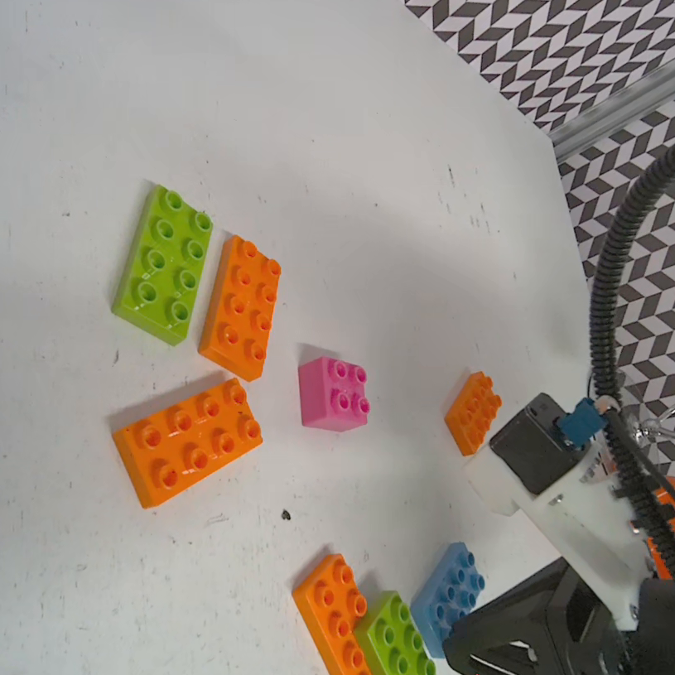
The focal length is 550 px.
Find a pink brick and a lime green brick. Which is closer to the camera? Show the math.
Pink brick: pixel (331, 378), depth ≈ 29.2 cm
Lime green brick: pixel (155, 300), depth ≈ 23.5 cm
Comparison: 23.5 < 29.2
Answer: lime green brick
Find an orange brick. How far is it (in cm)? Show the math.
Location: (204, 431)
Edges: (173, 406), (206, 476)
Size in the image = √((206 - 173)² + (476 - 406)²) = 77 px
True size ≈ 3.1 cm
Distance from the camera = focal length · true size / size in the image = 550 · 3.1 / 77 = 22.1 cm
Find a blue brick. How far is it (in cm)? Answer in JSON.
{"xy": [447, 596], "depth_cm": 33.2}
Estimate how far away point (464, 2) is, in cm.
56.0
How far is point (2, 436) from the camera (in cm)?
19.4
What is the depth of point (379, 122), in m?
0.43
